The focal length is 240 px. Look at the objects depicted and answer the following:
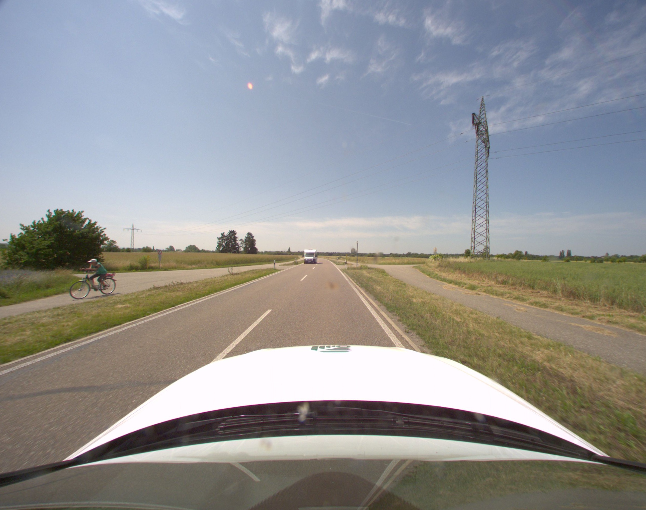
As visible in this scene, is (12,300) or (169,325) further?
(12,300)

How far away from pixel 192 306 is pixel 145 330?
2383 millimetres

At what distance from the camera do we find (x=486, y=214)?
41.0 meters

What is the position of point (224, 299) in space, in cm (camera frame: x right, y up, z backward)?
(-369, -160, -863)

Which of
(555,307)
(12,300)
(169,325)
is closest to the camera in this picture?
(169,325)

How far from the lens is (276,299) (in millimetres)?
8340

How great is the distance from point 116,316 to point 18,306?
228 inches

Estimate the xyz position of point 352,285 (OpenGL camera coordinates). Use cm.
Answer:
(125, -156, -1196)

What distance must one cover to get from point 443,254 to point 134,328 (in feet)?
122

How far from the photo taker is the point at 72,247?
2563cm

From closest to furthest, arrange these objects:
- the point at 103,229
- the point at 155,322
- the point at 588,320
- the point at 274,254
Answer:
the point at 155,322, the point at 588,320, the point at 103,229, the point at 274,254

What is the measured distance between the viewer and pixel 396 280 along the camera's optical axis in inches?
583

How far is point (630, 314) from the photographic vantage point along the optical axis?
6.64 metres

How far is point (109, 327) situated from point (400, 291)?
9.13 metres

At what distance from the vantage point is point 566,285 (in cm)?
956

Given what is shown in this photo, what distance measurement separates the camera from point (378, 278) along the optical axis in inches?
607

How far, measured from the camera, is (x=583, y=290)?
8.72m

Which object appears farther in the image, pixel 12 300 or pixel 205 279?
pixel 205 279

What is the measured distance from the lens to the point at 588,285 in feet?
29.1

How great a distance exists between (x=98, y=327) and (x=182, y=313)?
1.68 meters

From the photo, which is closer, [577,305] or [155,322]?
[155,322]

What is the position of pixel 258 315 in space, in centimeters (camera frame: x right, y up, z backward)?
(-174, -156, -613)

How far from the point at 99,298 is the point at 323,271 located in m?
15.8
